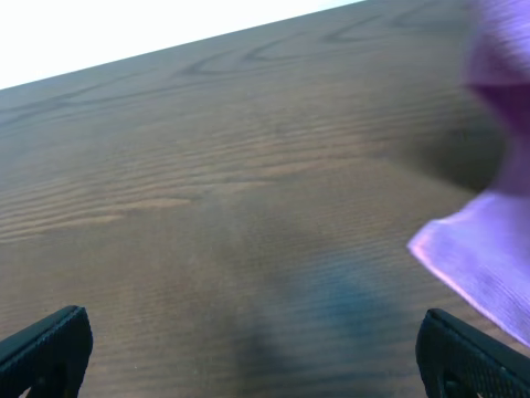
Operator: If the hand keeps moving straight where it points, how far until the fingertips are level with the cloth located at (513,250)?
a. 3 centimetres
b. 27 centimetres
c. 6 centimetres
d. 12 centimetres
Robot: d.
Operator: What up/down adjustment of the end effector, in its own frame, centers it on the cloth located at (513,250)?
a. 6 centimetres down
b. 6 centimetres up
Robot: a.
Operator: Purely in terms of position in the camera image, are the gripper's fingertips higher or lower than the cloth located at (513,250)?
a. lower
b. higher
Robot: a.
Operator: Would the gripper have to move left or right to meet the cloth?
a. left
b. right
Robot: b.
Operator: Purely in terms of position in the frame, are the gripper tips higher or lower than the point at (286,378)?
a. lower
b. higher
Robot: b.
